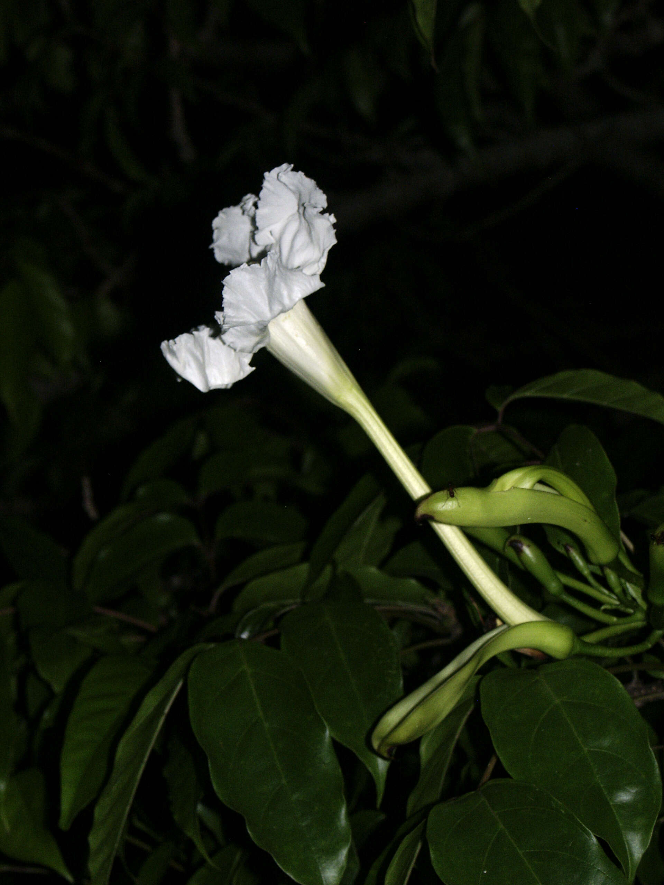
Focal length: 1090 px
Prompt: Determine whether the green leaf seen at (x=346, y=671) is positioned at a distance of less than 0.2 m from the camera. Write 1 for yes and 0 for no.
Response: 0

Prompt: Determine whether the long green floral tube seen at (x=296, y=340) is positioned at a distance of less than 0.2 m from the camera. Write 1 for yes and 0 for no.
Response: 0

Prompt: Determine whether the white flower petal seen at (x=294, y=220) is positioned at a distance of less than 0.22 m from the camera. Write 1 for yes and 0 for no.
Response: 0

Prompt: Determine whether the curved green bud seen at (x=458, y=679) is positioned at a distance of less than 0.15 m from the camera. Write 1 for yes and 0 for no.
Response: 0

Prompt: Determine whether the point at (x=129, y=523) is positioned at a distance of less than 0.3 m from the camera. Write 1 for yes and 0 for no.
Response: 0

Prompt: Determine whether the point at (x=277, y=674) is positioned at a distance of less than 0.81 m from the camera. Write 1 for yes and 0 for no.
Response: 1

